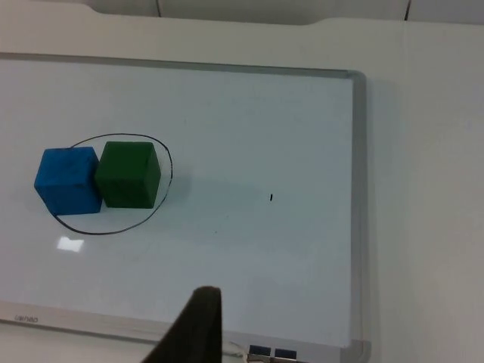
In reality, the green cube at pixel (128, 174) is 69 millimeters wide.
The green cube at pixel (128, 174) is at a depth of 447 millimeters.
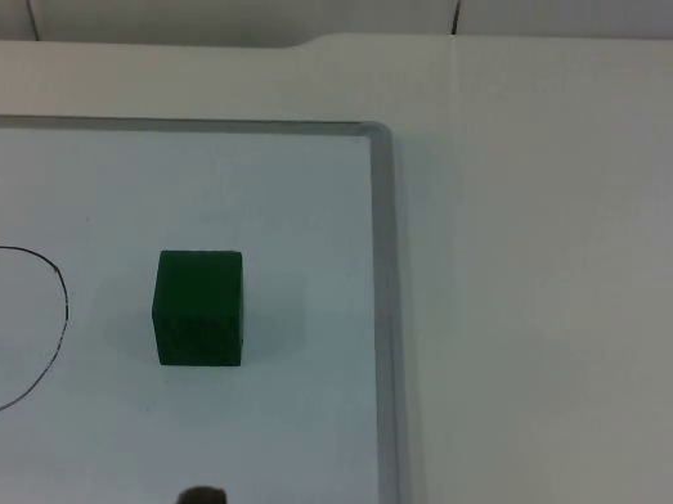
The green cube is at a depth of 446 millimeters.
